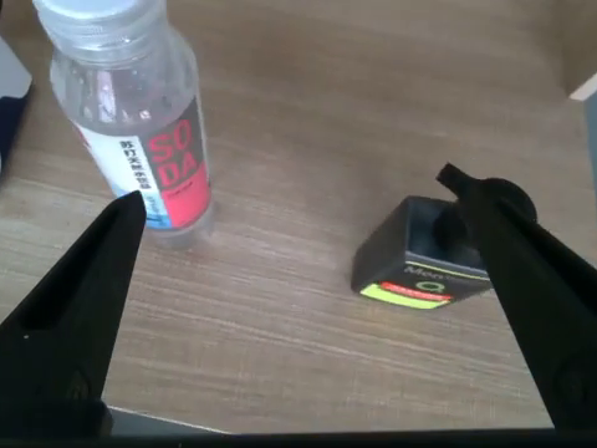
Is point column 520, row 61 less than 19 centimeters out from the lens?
no
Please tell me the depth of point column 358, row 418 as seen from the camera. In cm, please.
Approximately 28.0 centimeters.
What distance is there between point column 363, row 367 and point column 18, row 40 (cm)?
I get 39.9 centimeters.
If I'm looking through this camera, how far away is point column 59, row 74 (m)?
Looks like 0.157 meters.
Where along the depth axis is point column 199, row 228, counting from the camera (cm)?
It's 27.8 centimeters away.
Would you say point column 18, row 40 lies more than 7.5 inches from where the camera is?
yes
